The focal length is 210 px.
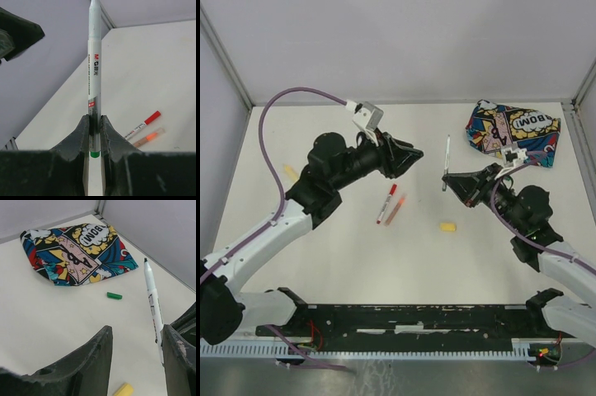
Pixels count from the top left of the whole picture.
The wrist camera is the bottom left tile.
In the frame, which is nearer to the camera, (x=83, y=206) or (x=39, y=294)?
(x=39, y=294)

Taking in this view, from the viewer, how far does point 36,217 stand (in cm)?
68.6

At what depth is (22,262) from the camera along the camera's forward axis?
591mm

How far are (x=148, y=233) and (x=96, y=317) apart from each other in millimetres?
427

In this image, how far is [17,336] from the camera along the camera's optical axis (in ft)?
1.525

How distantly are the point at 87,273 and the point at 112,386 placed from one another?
0.956ft

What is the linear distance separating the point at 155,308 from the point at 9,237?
0.562 meters

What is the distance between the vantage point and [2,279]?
546 millimetres

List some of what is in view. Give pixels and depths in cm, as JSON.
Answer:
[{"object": "matching green cap", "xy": [114, 296], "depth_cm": 57.5}]

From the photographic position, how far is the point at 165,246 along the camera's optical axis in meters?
0.756

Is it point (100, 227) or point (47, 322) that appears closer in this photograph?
point (47, 322)

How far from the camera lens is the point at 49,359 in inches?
17.55

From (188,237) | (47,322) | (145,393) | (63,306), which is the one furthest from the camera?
(188,237)

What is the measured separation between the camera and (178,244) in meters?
0.718

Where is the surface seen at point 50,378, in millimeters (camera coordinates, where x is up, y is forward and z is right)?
(-23, 65, -13)

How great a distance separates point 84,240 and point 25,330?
30.6 centimetres

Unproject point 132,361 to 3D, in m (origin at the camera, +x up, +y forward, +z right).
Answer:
(-0.145, 0.475, 0.080)

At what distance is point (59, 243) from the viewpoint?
0.601 m
